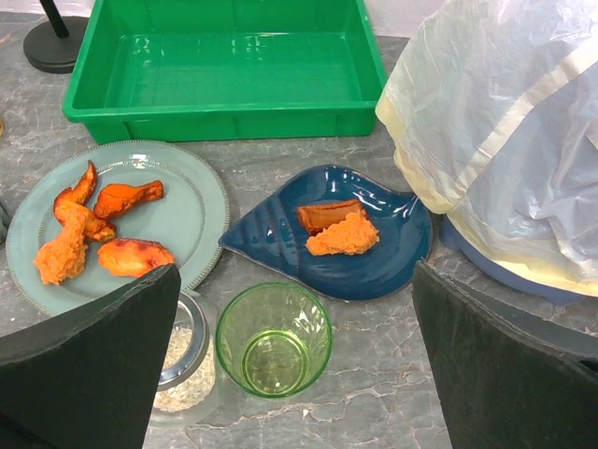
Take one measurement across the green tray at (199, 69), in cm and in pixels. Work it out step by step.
Physical size ≈ 36.9 cm
Edge pixels: (74, 71), (384, 71)
Size in the image = 384 − 74 = 310 px
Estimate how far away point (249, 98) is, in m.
0.54
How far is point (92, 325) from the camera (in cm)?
8.9
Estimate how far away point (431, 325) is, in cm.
12.9
